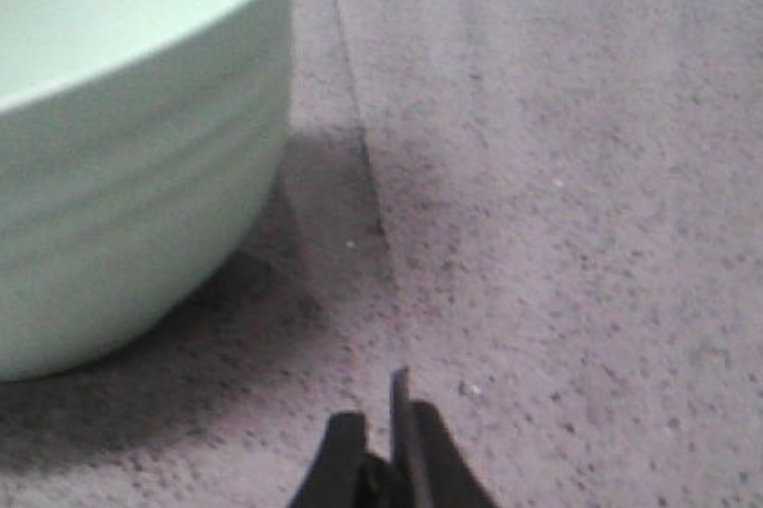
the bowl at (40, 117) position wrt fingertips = 0.069 m to the left / 0.029 m up / 0.078 m forward.
